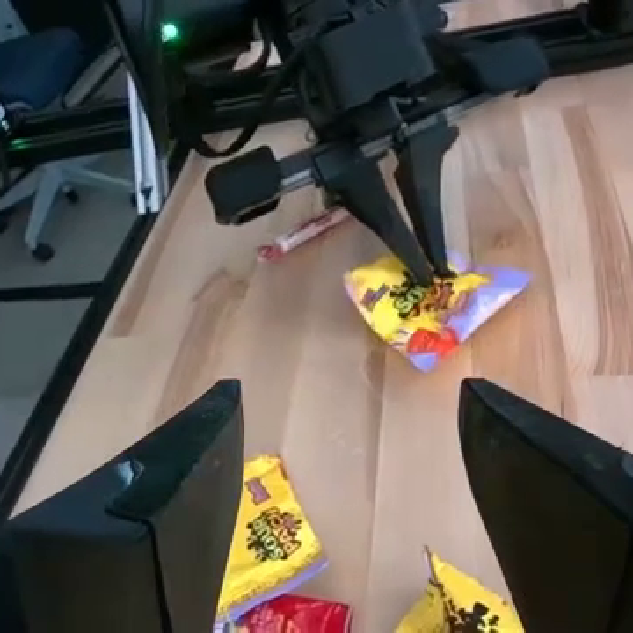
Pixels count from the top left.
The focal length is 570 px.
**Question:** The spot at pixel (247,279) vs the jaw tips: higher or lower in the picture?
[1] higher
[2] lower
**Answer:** [1]

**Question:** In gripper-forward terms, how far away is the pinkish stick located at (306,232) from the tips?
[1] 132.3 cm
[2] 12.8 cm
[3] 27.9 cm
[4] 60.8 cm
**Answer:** [3]

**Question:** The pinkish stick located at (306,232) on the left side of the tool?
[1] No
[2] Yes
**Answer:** [2]

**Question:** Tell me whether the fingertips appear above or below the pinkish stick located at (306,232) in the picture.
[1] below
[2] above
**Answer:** [1]

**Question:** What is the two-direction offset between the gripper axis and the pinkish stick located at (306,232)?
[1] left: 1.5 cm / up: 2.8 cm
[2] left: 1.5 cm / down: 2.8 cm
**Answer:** [2]

